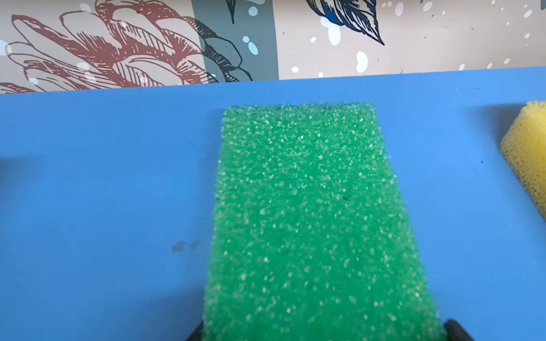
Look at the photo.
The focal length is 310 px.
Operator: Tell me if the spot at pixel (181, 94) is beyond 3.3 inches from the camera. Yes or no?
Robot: Yes.
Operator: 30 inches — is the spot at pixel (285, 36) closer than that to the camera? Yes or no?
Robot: Yes.
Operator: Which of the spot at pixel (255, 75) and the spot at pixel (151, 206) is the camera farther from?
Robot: spot at pixel (255, 75)
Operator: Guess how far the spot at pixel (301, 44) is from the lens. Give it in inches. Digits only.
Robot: 15.1
